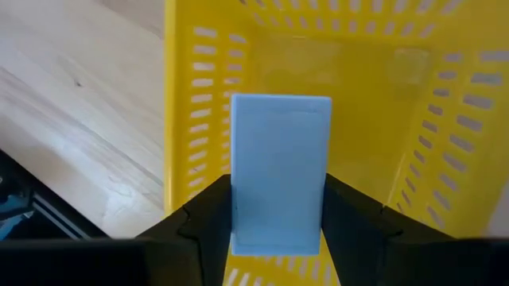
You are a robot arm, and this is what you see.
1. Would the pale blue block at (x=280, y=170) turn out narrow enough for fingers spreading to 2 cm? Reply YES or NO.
NO.
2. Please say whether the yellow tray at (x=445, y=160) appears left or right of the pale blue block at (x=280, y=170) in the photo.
Right.
